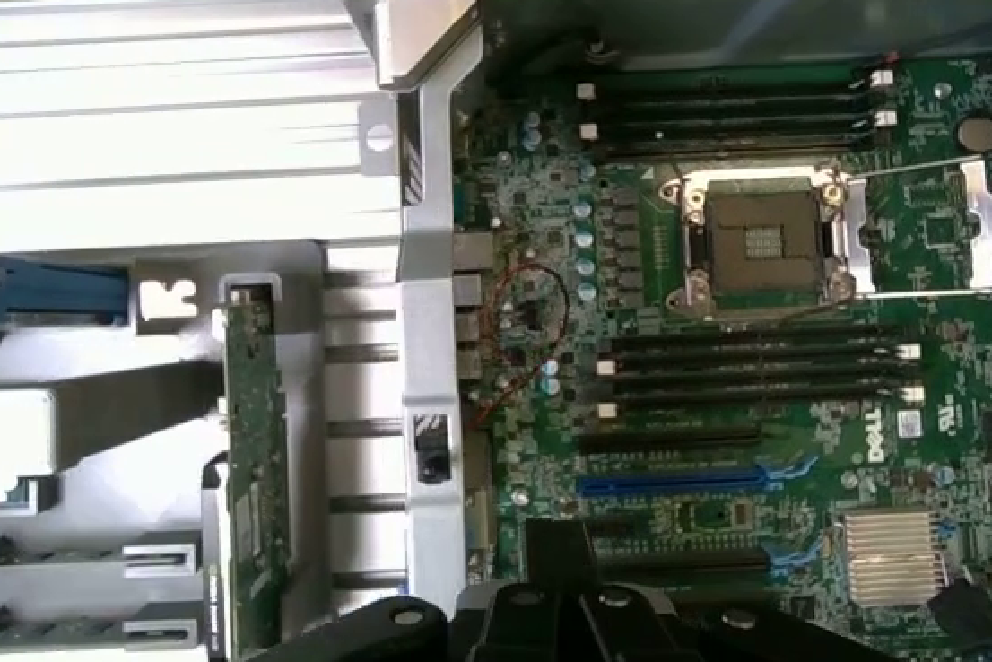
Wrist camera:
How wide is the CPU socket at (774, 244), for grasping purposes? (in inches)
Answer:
3.4 inches.
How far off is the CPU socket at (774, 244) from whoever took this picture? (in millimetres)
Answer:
361 millimetres.
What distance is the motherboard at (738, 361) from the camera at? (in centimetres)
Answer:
35.6 centimetres.
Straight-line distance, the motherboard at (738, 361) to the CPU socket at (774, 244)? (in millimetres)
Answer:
63 millimetres.
